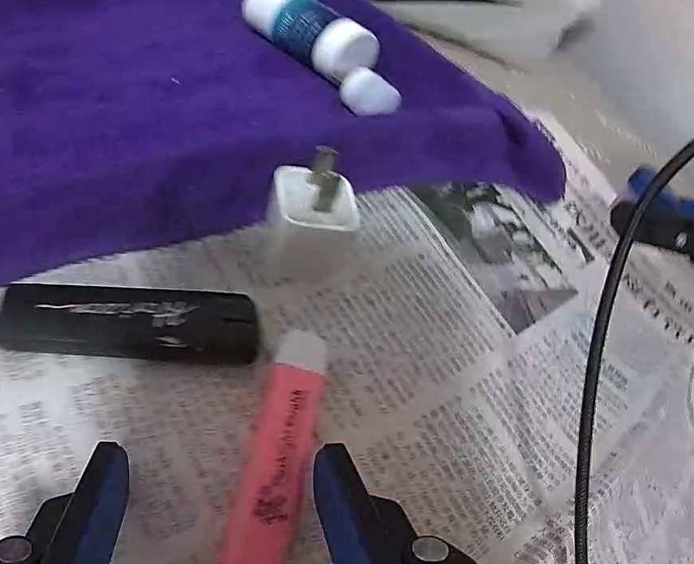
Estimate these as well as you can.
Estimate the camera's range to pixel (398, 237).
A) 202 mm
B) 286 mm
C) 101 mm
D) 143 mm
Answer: A)
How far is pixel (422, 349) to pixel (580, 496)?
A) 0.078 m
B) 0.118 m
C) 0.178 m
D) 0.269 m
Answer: A)
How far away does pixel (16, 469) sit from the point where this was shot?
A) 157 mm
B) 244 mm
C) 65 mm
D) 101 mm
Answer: D)
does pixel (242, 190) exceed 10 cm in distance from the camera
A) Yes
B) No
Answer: A)
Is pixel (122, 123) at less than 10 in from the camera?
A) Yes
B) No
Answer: A)
